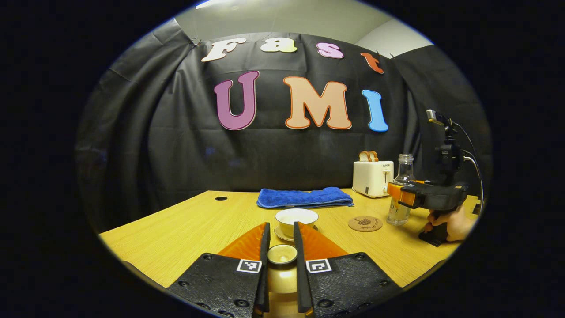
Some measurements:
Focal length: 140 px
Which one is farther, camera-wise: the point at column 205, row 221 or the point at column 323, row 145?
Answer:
The point at column 323, row 145.
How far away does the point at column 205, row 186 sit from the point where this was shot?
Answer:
65.5 cm.
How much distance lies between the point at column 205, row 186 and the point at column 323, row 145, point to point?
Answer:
64.6 cm.
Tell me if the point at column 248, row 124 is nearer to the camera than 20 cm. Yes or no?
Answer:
No.
